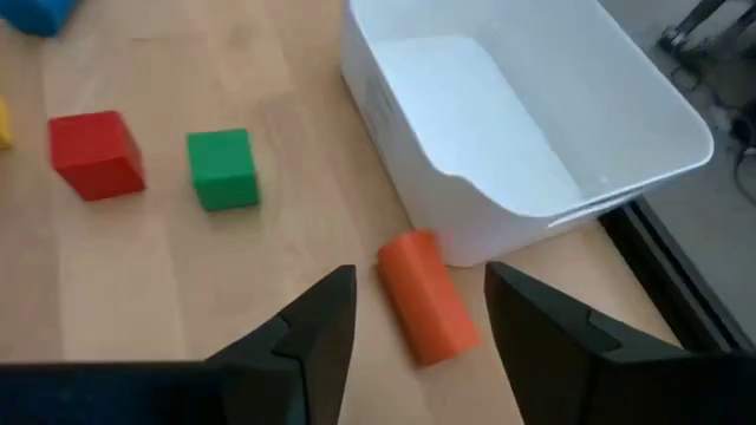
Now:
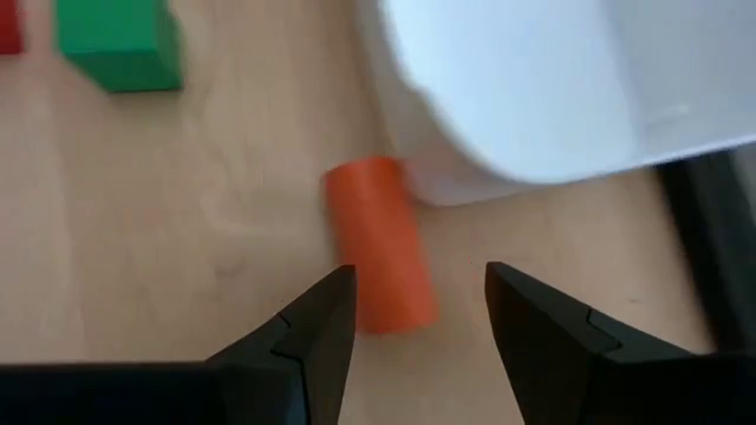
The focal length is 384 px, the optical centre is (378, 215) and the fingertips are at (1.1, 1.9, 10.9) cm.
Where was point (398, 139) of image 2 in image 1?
[422, 221]
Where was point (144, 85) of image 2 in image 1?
[237, 202]
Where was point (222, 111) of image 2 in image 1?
[291, 217]
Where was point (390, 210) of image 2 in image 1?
[432, 265]
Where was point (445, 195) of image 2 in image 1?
[469, 252]
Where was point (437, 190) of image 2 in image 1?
[464, 248]
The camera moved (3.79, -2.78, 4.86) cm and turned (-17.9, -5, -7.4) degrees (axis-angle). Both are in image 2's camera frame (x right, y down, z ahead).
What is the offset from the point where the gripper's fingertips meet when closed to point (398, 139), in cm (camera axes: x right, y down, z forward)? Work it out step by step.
Same point in image 1: (422, 221)
Lens distortion: small
With the camera's turn undone = (422, 221) rotated by (17.9, 5, 7.4) degrees = (466, 105)
Shift in x = 466 - 398 = 68 px
Pixels from centre = 466 - 378 = 88 px
Depth = (focal length × move right - pixels from centre × move ahead) / shift = (384 × 3.79 - 88 × 4.86) / 68 = (1455.36 - 427.68) / 68 = 1027.68 / 68 = 15.1 cm
Right of the camera = (x - centre x) × depth / focal length = (398 - 378) × 15.1 / 384 = 0.8 cm
Down from the camera = (y - centre y) × depth / focal length = (139 - 215) × 15.1 / 384 = -3.0 cm
From the fingertips = (right, down, depth) - fingertips = (0.8, -3.0, 15.1) - (1.1, 1.9, 10.9) = (-0.3, -4.9, 4.2) cm
Between the fingers? no
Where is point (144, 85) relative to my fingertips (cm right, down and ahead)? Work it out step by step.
Same point in image 1: (237, 202)
Lens distortion: small
With the camera's turn undone = (237, 202) rotated by (17.9, 5, 7.4) degrees = (277, 62)
Shift in x = 277 - 144 = 133 px
Pixels from centre = 277 - 378 = -101 px
Depth = (focal length × move right - pixels from centre × move ahead) / shift = (384 × 3.79 - (-101) × 4.86) / 133 = (1455.36 - (-490.86)) / 133 = 1946.22 / 133 = 14.6 cm
Right of the camera = (x - centre x) × depth / focal length = (144 - 378) × 14.6 / 384 = -8.9 cm
Down from the camera = (y - centre y) × depth / focal length = (85 - 215) × 14.6 / 384 = -4.9 cm
From the fingertips = (right, down, depth) - fingertips = (-8.9, -4.9, 14.6) - (1.1, 1.9, 10.9) = (-10.0, -6.8, 3.7) cm
Between the fingers? no
